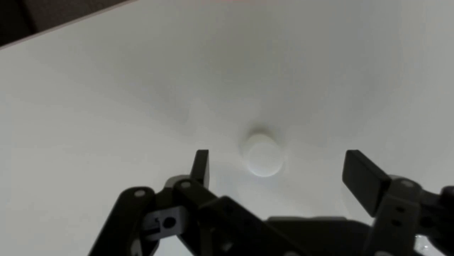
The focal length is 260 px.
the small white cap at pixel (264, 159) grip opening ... 2.7 centimeters
